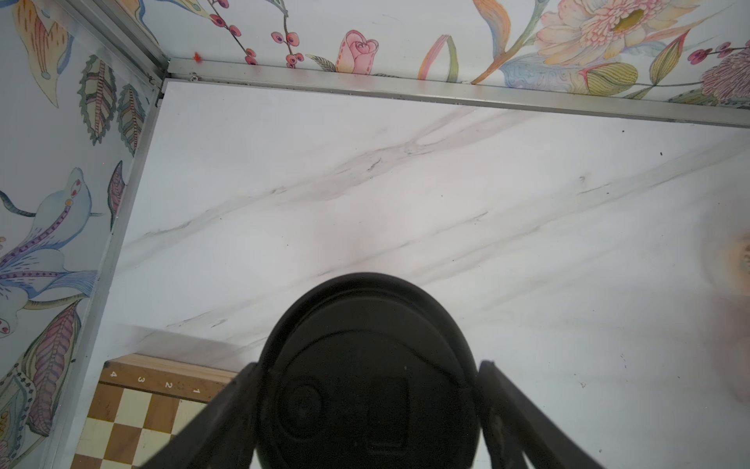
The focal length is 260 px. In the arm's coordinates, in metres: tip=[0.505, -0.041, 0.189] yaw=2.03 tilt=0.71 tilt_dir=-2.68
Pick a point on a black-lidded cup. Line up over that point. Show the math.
Black-lidded cup: at (364, 385)
Spot straight below the gripper: (371, 377)
Error right in the image ≈ -0.002 m
Error up in the image ≈ -0.001 m
Image right, in the arm's axes = (cos(yaw), sin(yaw)) = (cos(2.03), sin(2.03)) = (-0.443, 0.896)
Image up, in the arm's axes = (-sin(yaw), cos(yaw)) = (-0.896, -0.443)
Move = error right · image right + error up · image up = -0.002 · (-0.443, 0.896) + (-0.001) · (-0.896, -0.443) = (0.002, -0.001) m
Target = tip + move = (0.505, -0.041) + (0.002, -0.001) = (0.507, -0.042) m
Length of the move = √(0.002² + (-0.001)²) = 0.002 m
Lined up before the move (within 0.02 m)? 0.002 < 0.02, so yes
